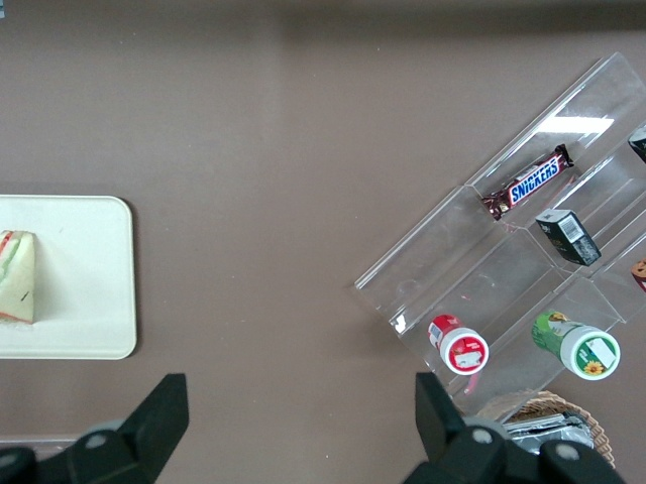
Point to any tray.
(x=82, y=282)
